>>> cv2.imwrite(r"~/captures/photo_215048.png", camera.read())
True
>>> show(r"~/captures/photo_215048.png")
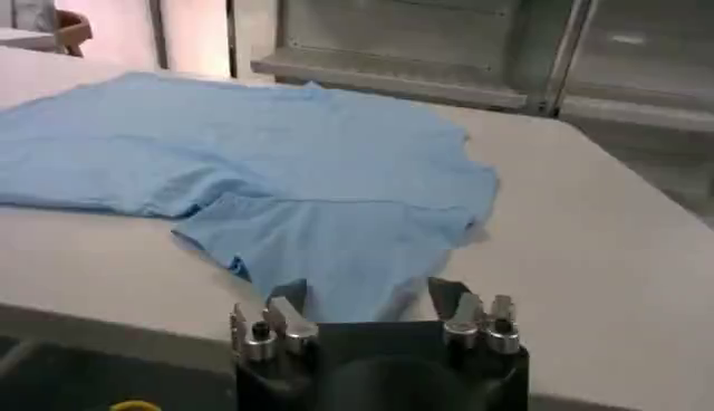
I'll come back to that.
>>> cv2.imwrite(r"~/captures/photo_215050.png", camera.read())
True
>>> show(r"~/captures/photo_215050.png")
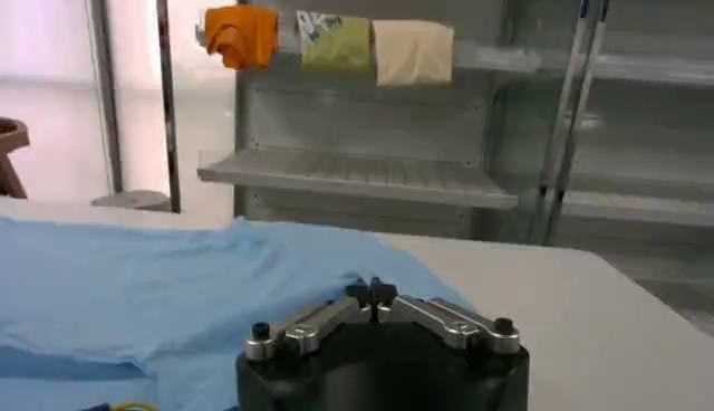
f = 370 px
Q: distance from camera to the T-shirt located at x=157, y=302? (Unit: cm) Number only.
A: 30.9
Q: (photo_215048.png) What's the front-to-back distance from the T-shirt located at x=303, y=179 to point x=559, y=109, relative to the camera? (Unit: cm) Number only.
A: 73.6
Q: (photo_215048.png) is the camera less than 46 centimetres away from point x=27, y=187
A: yep
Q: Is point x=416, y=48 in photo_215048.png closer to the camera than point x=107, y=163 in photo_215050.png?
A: yep
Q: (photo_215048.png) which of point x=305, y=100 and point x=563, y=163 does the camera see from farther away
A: point x=305, y=100
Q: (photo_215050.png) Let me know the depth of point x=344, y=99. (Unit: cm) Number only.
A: 131.3
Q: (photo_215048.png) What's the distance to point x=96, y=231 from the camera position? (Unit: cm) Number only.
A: 25.2
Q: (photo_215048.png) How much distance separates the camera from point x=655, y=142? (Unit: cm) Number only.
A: 147.7
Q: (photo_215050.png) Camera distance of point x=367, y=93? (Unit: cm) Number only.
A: 130.1
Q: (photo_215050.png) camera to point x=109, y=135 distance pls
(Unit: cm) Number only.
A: 164.8
